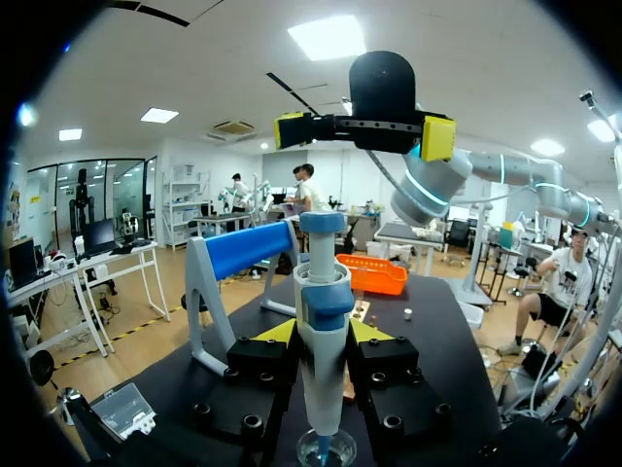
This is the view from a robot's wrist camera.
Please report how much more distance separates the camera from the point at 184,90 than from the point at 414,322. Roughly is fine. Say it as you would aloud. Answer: One hundred twenty centimetres.
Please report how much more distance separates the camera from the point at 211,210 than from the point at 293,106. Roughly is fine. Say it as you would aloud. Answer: One hundred eighty-nine centimetres.
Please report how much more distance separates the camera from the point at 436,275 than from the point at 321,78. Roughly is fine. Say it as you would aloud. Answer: One hundred centimetres.
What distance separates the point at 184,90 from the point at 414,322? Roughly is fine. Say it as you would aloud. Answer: Three hundred thirty-three centimetres.
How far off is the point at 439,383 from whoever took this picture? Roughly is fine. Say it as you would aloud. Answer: Twenty-nine centimetres.
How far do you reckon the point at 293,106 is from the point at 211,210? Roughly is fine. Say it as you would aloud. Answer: Three hundred thirty-three centimetres.
